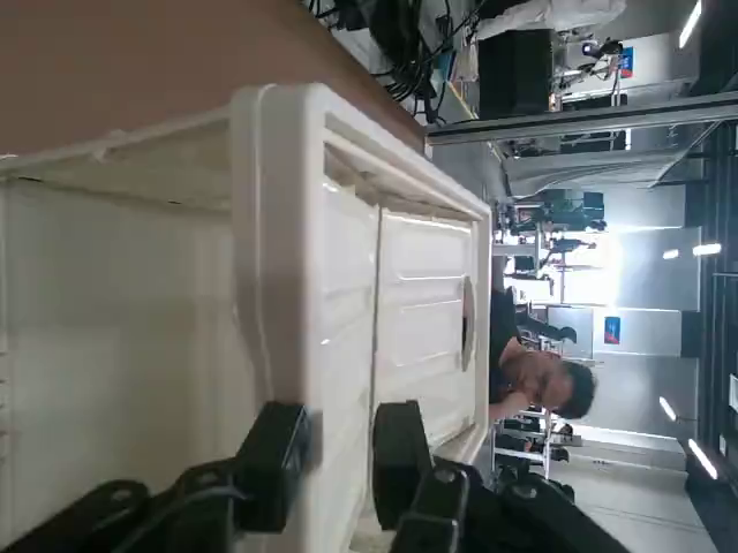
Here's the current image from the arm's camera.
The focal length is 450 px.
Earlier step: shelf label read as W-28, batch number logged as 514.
Prompt: The person at [543, 380] is how far from the surface at [557, 146]? Reply in plain English.
Response: My estimate is 6.05 m.

Prompt: Camera-to-surface at [653, 201] range? Reply in plain English.
Response: Maybe 5.97 m.

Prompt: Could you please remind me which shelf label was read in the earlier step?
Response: W-28

Prompt: Along the camera's viewing axis, how much farther is the surface at [527, 46] than the person at [543, 380]? Reply in plain English.
Response: Around 3.19 m deeper.

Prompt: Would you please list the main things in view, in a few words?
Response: White box, black gripper, man, brown surface, cables, ceiling lights

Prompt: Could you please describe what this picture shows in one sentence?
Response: A sideways view shows a black two-fingered gripper at a white plastic box on a brown surface, with a man and a brightly lit workspace in the background.

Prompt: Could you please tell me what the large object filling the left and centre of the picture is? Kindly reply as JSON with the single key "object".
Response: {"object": "white plastic storage box"}

Prompt: Checking: how far is the surface at [516, 392] from my camera right now? Reply in plain English.
Response: The camera is 1.42 m from the surface at [516, 392].

